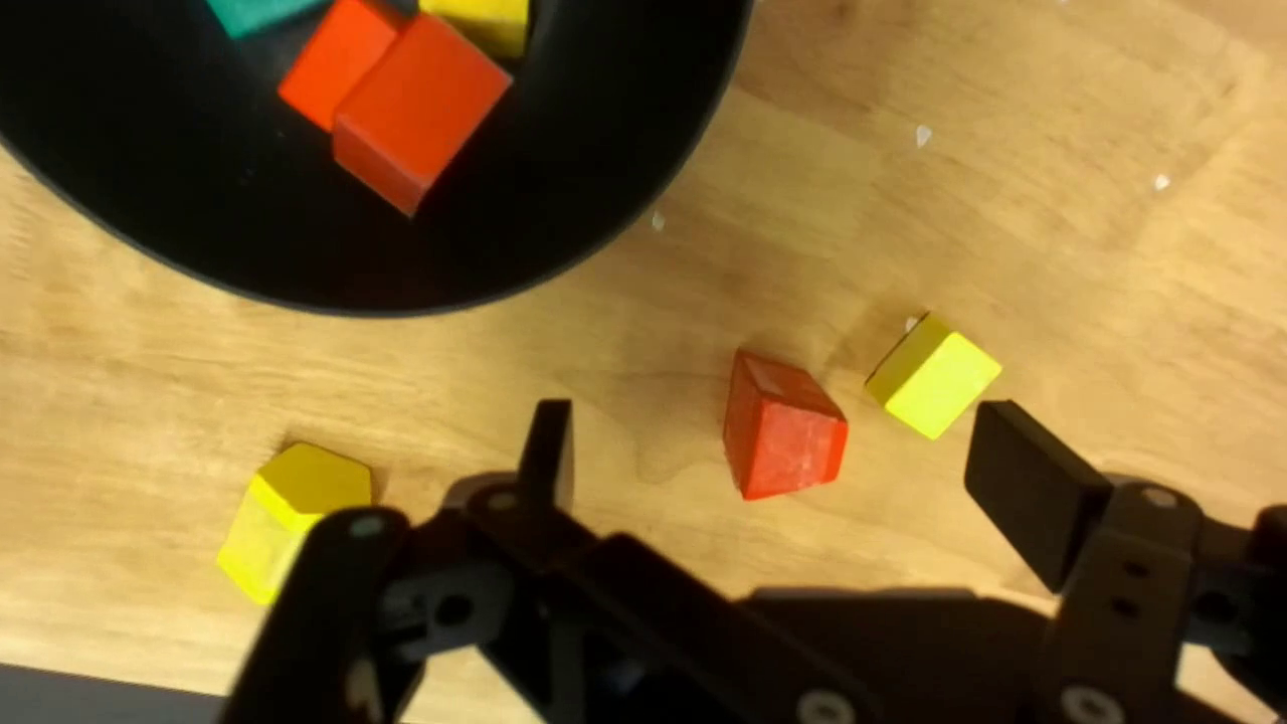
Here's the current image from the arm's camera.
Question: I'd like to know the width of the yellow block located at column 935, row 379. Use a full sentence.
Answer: The span of the yellow block located at column 935, row 379 from edge to edge is 1.4in.

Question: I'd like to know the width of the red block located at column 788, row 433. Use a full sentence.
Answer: The span of the red block located at column 788, row 433 from edge to edge is 1.8in.

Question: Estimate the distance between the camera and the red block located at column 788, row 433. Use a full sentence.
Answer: The depth of the red block located at column 788, row 433 is 9.5in.

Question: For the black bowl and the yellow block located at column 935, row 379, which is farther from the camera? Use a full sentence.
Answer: Of the black bowl and the yellow block located at column 935, row 379, the one farther from the camera is the yellow block.

